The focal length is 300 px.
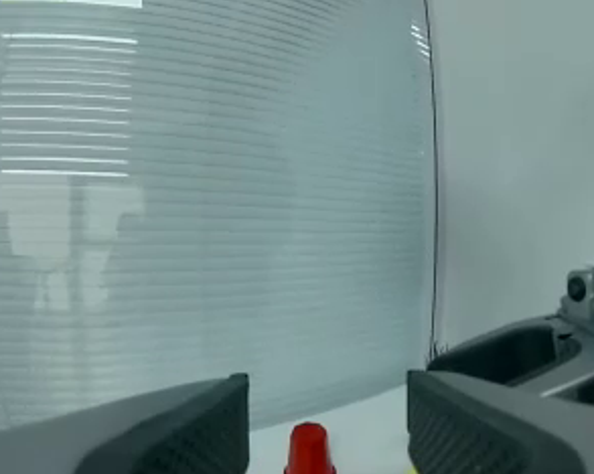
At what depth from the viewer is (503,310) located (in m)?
0.587

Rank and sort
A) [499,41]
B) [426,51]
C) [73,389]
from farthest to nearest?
[426,51]
[499,41]
[73,389]

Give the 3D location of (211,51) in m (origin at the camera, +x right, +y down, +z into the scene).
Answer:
(-0.163, -0.340, 0.505)

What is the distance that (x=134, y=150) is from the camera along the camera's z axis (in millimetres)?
468

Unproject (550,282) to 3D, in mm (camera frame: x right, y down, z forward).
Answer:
(510, 99, 500)

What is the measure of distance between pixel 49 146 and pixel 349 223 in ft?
1.870

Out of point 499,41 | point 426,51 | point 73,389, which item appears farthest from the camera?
point 426,51

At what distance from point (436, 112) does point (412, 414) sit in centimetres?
82.1

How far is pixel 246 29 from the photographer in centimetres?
52.6

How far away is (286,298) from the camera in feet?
1.938

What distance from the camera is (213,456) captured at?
0.076 meters

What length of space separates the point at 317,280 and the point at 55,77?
0.601 meters

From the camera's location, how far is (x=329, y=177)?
618mm

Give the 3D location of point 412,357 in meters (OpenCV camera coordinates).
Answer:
(0.296, 0.319, 0.736)

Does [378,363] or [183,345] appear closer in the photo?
[183,345]

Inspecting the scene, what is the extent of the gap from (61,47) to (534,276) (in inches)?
38.99

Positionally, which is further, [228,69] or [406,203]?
[406,203]

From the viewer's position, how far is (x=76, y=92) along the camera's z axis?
16.61 inches

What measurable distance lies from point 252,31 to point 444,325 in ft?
2.677

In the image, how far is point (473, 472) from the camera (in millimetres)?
59

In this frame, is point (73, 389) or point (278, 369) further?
point (278, 369)

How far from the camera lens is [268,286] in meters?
0.575

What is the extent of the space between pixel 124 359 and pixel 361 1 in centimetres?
92.6
